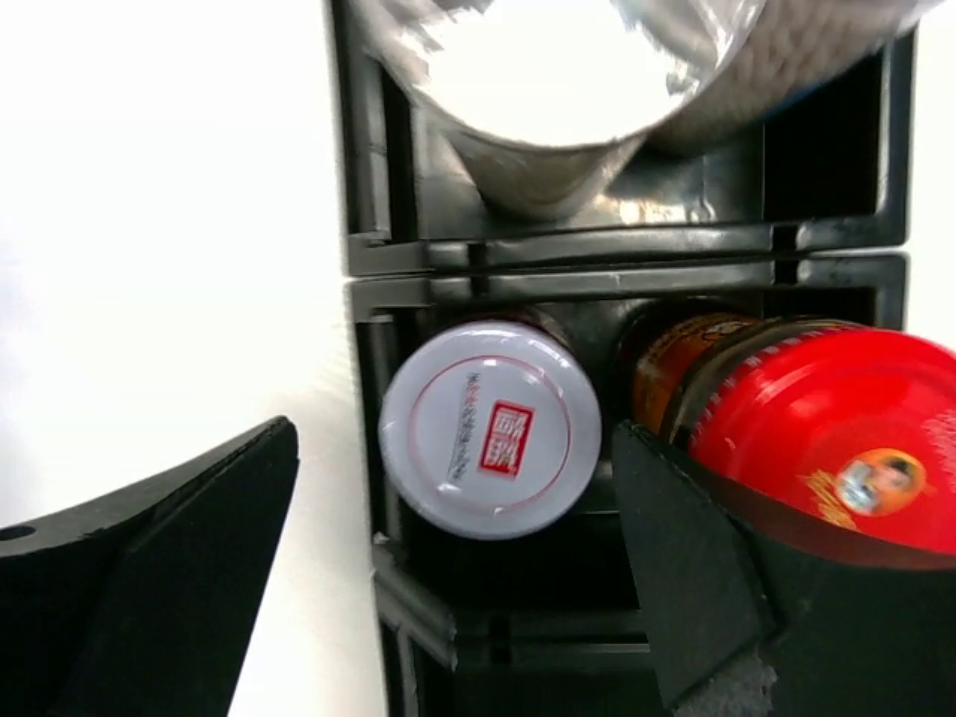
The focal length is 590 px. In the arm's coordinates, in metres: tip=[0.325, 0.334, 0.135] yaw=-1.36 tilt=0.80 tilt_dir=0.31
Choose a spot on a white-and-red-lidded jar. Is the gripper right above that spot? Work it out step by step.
White-and-red-lidded jar: at (490, 430)
Going straight down, the gripper lands at: (460, 423)
Offset right in the picture ≈ 0.009 m
Offset up in the picture ≈ -0.002 m
Picture right, in the arm's axes = (cos(yaw), sin(yaw)) = (cos(-1.36), sin(-1.36)) = (0.209, -0.978)
Picture up, in the arm's axes = (-sin(yaw), cos(yaw)) = (0.978, 0.209)
Move = offset right × picture right + offset up × picture up = 0.009 × (0.209, -0.978) + (-0.002) × (0.978, 0.209) = (0.000, -0.009) m
New position = tip + move = (0.325, 0.334) + (0.000, -0.009) = (0.325, 0.325) m
Distance to move = √(0.000² + (-0.009)²) = 0.009 m
Lined up (within 0.02 m)? 0.009 < 0.02, so yes
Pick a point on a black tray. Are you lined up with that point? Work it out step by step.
Black tray: at (433, 274)
Going straight down, the gripper lands at: (460, 423)
Offset right in the picture ≈ -0.011 m
Offset up in the picture ≈ 0.042 m
Picture right, in the arm's axes = (cos(yaw), sin(yaw)) = (cos(-1.36), sin(-1.36)) = (0.209, -0.978)
Picture up, in the arm's axes = (-sin(yaw), cos(yaw)) = (0.978, 0.209)
Move = offset right × picture right + offset up × picture up = -0.011 × (0.209, -0.978) + 0.042 × (0.978, 0.209) = (0.039, 0.020) m
New position = tip + move = (0.325, 0.334) + (0.039, 0.020) = (0.364, 0.354) m
Distance to move = √(0.039² + 0.020²) = 0.044 m
Lined up (within 0.02 m)? 0.044 ≥ 0.02, so no
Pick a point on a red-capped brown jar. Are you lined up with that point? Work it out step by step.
Red-capped brown jar: at (837, 441)
Going straight down, the gripper lands at: (460, 423)
Offset right in the picture ≈ 0.081 m
Offset up in the picture ≈ 0.006 m (measured in the arm's xy plane; from this camera angle, the point appears below the landing spot)
Picture right, in the arm's axes = (cos(yaw), sin(yaw)) = (cos(-1.36), sin(-1.36)) = (0.209, -0.978)
Picture up, in the arm's axes = (-sin(yaw), cos(yaw)) = (0.978, 0.209)
Move = offset right × picture right + offset up × picture up = 0.081 × (0.209, -0.978) + 0.006 × (0.978, 0.209) = (0.023, -0.078) m
New position = tip + move = (0.325, 0.334) + (0.023, -0.078) = (0.348, 0.256) m
Distance to move = √(0.023² + (-0.078)²) = 0.081 m
Lined up (within 0.02 m)? 0.081 ≥ 0.02, so no
